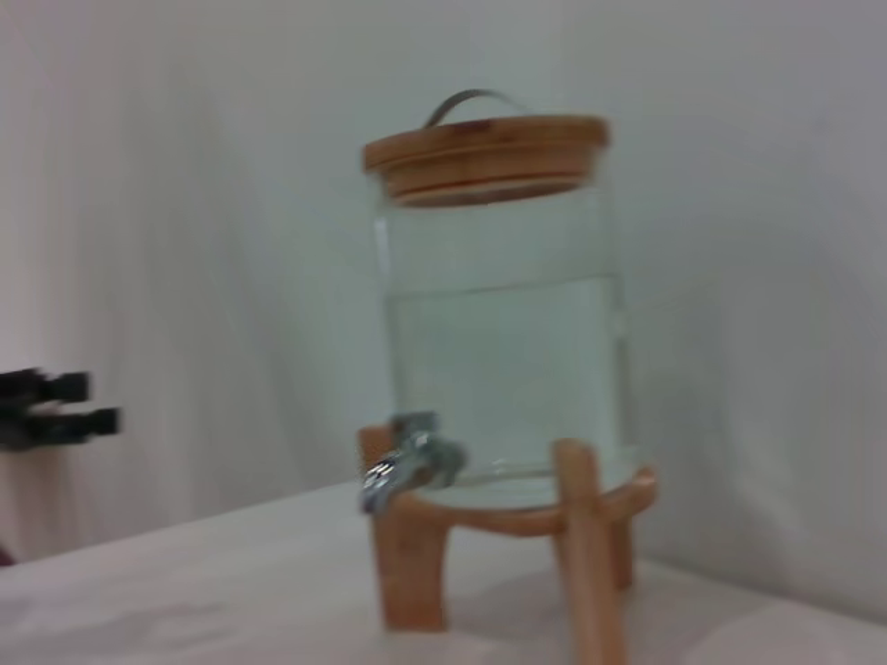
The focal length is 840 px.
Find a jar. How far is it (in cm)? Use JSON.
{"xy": [501, 262], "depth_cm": 47.9}
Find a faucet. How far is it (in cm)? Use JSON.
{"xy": [430, 460], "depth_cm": 49.2}
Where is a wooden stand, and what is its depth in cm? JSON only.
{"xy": [589, 525], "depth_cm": 45.1}
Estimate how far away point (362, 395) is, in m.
1.016
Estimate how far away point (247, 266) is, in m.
1.216
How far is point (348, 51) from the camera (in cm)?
91.9
